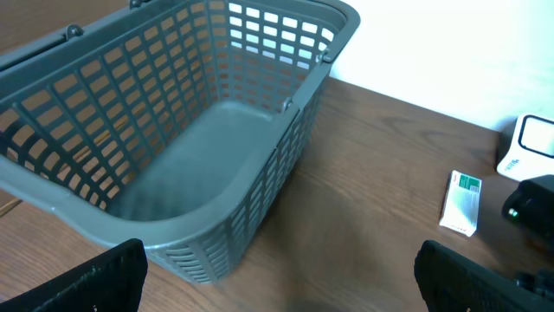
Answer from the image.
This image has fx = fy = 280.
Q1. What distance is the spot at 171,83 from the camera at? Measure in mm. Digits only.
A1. 492

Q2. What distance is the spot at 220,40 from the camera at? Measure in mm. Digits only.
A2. 533

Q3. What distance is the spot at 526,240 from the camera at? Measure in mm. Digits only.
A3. 480

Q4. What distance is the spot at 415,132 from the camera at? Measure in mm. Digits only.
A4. 644

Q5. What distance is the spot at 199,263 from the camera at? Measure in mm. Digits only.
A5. 283

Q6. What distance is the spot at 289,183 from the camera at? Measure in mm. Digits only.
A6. 541

